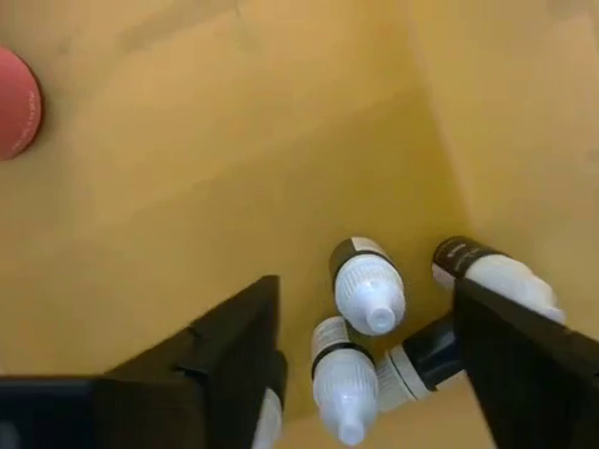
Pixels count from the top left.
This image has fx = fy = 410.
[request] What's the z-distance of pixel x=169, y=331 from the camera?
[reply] 140mm
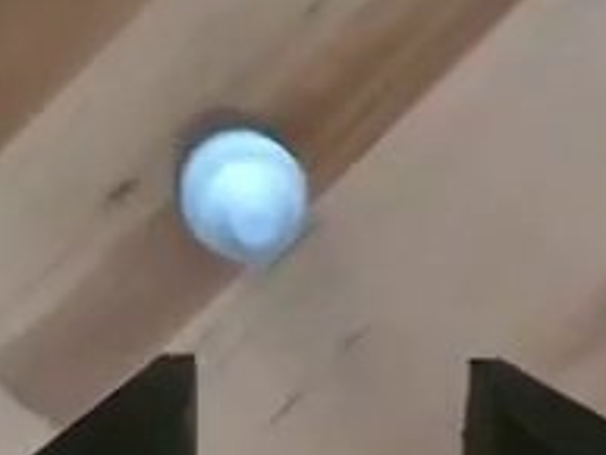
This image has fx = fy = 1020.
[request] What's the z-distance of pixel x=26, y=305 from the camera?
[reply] 171mm
